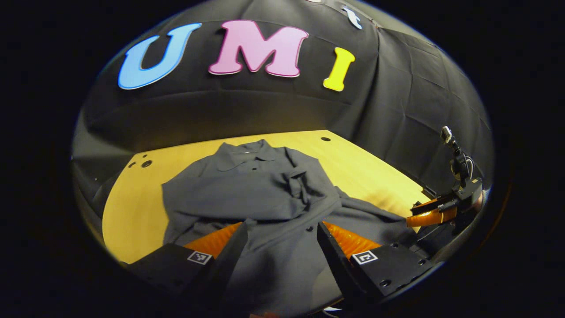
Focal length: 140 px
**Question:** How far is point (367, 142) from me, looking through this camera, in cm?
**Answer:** The camera is separated from point (367, 142) by 73.5 cm.

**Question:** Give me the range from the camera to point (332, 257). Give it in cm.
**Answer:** The distance from the camera to point (332, 257) is 7.6 cm.

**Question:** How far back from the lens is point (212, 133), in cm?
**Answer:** The image puts point (212, 133) at a depth of 56.1 cm.

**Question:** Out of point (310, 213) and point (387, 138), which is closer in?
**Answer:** Looking at point (310, 213) and point (387, 138), the camera sits closer to point (310, 213).

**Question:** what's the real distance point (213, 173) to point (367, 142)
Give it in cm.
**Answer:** The real-world distance between point (213, 173) and point (367, 142) is approximately 82.1 cm.

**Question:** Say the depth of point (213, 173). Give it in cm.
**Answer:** The image puts point (213, 173) at a depth of 39.0 cm.

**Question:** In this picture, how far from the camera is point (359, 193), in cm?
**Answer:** From where the picture was taken, point (359, 193) is about 36.6 cm away.

